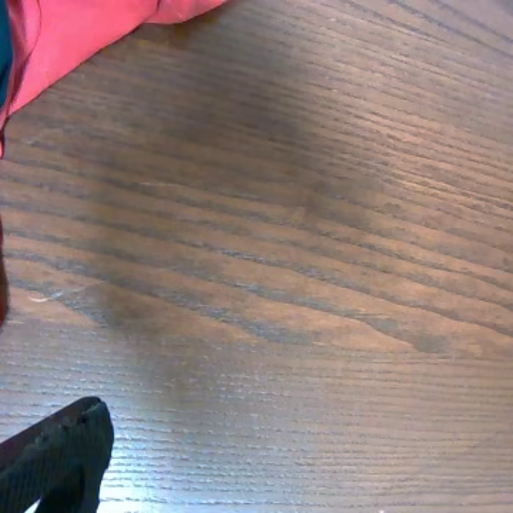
Prompt: how far should the hand go to the side and up or down to be in front of the cloth near (61,29)
(in mm)
Response: In its own frame, the gripper should go toward the cloth near (61,29) by 113 mm left and 74 mm up.

Prompt: The cloth near (61,29): how far in front of the fingers, along the direction the hand points (mm)?
Response: Depth-wise, along the approach, the cloth near (61,29) lies in front of the fingers by 157 mm.

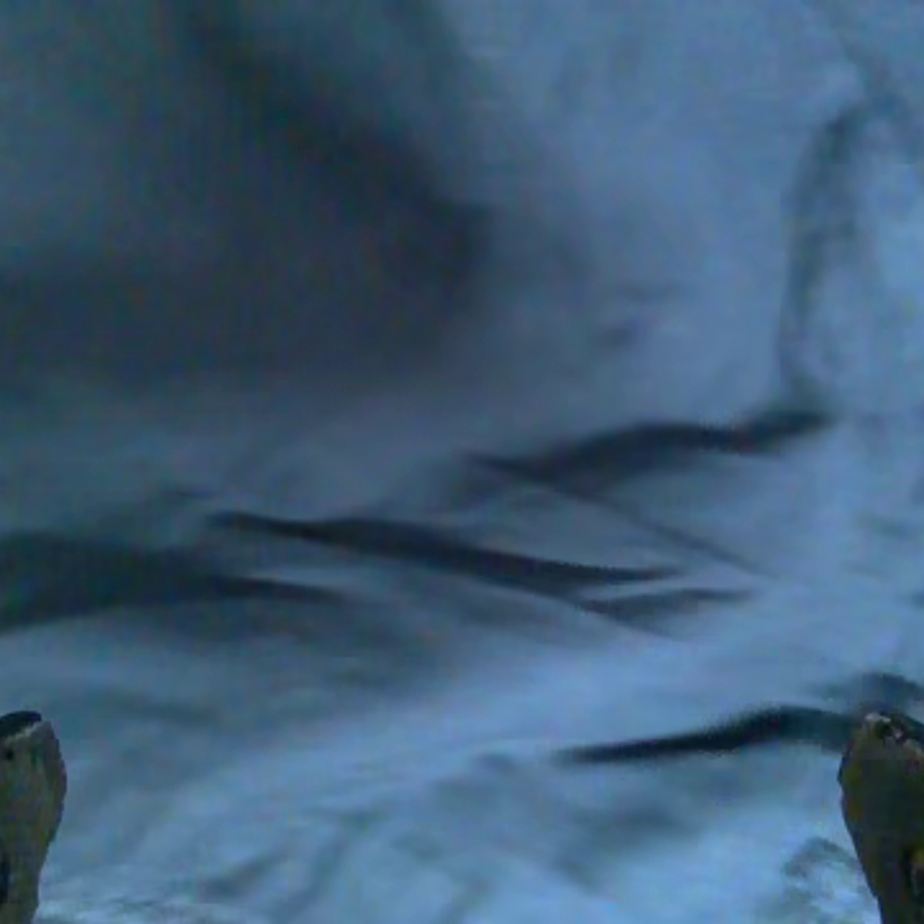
Prompt: how far should the hand go to the side and up or down to be in front of the navy garment near (376,396)
(in mm)
Response: In its own frame, the gripper should go toward the navy garment near (376,396) by 18 mm left and 2 mm up.

Prompt: The navy garment near (376,396): how far in front of the fingers, along the direction the hand points (mm)?
Response: Depth-wise, along the approach, the navy garment near (376,396) lies in front of the fingers by 108 mm.

